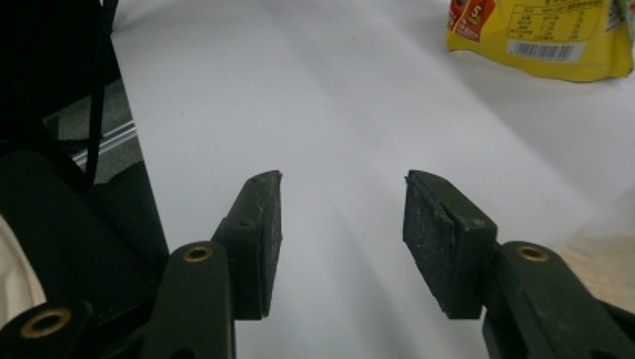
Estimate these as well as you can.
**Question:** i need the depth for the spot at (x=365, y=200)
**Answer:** approximately 172 mm

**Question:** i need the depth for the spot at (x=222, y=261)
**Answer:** approximately 66 mm

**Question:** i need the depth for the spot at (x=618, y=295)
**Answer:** approximately 129 mm

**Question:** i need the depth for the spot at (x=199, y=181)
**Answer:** approximately 200 mm

